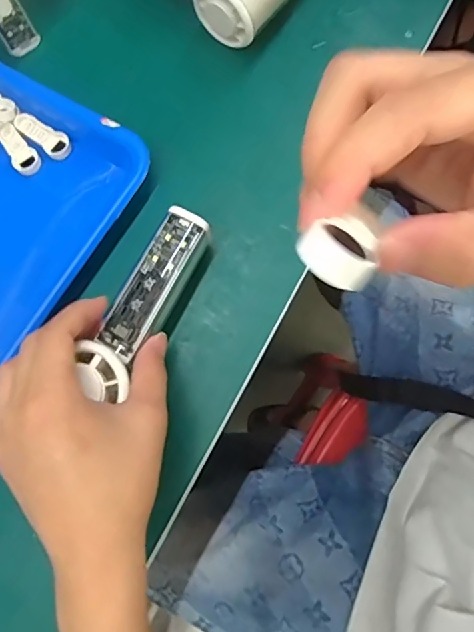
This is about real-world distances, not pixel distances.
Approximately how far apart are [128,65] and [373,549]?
46.3cm

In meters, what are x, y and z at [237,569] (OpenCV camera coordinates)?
(-0.002, 0.222, 0.502)

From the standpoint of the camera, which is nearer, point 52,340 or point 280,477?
point 52,340

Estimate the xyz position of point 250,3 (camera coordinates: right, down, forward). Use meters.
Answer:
(0.010, -0.226, 0.339)

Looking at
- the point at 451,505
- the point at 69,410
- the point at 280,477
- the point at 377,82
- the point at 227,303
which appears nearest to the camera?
the point at 377,82

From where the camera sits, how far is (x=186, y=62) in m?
0.38

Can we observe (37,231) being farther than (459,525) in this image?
No

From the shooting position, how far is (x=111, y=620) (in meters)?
0.25

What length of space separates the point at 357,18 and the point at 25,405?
378mm

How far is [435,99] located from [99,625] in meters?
0.25

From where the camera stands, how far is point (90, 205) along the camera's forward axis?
369 millimetres

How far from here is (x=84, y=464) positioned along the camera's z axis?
249 millimetres

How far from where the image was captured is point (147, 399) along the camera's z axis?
0.922 ft

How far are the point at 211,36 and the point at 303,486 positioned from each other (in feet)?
1.39

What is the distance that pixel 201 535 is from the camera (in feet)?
1.73

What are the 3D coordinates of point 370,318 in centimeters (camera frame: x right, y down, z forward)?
(14.4, -0.1, 57.1)

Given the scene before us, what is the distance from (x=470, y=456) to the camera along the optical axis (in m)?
0.46

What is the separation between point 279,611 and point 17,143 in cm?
44.7

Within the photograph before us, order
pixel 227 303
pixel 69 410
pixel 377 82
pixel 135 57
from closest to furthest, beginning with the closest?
pixel 377 82
pixel 69 410
pixel 227 303
pixel 135 57

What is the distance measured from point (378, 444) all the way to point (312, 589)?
0.13 meters

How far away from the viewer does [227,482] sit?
0.56 metres

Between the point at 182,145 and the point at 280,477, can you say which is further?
the point at 280,477

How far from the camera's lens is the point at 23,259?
36.5cm
